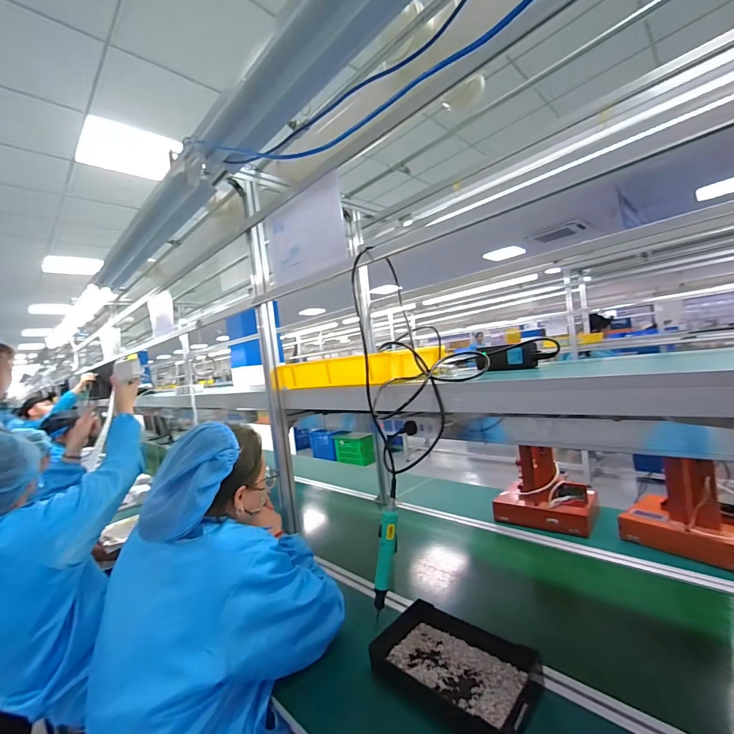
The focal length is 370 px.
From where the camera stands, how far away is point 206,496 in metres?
0.645

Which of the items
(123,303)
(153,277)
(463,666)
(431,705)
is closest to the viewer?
(431,705)

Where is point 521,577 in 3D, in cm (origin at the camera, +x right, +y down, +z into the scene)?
(49.7, 68.0, 118.5)

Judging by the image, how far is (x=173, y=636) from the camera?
602mm

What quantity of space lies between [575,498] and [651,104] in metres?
1.036

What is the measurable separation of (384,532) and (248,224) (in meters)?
0.941

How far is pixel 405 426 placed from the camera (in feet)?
3.205

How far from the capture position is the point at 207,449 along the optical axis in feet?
2.225

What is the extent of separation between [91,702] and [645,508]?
133.7 centimetres

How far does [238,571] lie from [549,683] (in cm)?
55.4

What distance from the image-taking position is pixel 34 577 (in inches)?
33.05

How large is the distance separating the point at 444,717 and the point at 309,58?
1.081 m

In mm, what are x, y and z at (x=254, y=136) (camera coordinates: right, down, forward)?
(-245, -500, 797)

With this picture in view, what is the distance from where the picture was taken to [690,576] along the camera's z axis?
0.862 meters

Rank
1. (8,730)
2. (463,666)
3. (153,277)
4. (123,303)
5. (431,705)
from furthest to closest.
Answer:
(123,303)
(153,277)
(8,730)
(463,666)
(431,705)

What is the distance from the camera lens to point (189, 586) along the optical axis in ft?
2.072

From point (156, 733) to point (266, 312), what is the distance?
924 mm

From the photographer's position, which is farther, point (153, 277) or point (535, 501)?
point (153, 277)

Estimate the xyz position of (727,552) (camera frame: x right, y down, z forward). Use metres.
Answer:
(0.819, 0.421, 0.836)

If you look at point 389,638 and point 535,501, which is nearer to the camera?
point 389,638

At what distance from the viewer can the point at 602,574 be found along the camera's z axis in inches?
39.58

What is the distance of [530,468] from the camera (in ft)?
3.731

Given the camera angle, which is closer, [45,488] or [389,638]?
[389,638]
